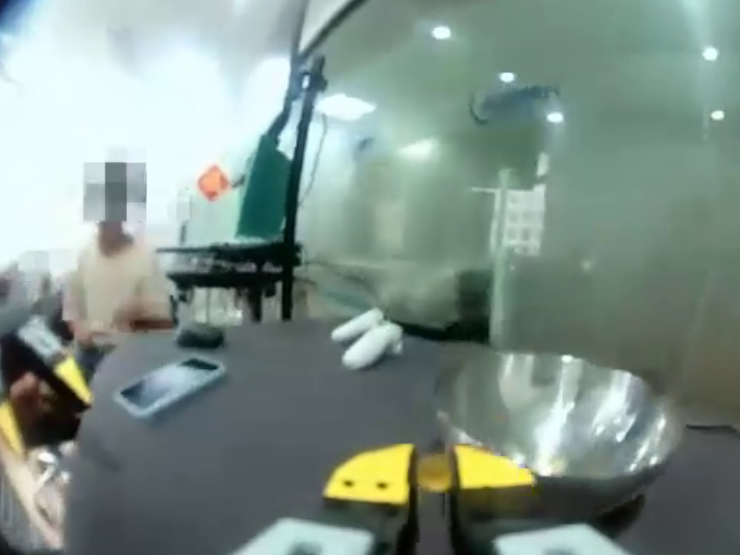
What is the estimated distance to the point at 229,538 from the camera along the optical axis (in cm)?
15.1

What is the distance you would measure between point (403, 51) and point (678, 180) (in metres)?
0.937

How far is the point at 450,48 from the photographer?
0.725 meters

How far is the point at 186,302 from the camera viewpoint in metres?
1.596

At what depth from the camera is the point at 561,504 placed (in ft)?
0.402

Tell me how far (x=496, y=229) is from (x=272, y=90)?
10.628 ft

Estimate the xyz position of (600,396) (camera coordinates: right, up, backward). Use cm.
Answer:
(20.5, -10.8, -22.6)

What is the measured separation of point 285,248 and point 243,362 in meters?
0.460

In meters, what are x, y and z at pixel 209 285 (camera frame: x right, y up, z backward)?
(-0.864, -0.027, -1.589)

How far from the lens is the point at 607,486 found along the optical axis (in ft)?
0.342

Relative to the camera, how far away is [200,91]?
277.1cm

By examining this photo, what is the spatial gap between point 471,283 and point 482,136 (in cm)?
33.9

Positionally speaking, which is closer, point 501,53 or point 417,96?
point 501,53

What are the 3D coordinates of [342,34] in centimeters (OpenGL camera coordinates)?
(-23.2, 135.7, -145.7)

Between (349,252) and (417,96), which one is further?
(349,252)

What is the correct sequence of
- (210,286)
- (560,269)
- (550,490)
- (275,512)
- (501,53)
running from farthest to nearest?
(210,286), (501,53), (560,269), (275,512), (550,490)

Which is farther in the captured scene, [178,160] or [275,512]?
[178,160]

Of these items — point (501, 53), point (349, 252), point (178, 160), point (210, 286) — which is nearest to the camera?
point (501, 53)

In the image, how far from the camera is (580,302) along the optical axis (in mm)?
478

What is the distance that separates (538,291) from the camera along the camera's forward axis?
55.7cm

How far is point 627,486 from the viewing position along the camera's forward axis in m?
0.104

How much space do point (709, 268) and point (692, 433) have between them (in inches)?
9.45

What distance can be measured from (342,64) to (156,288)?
2.903 meters
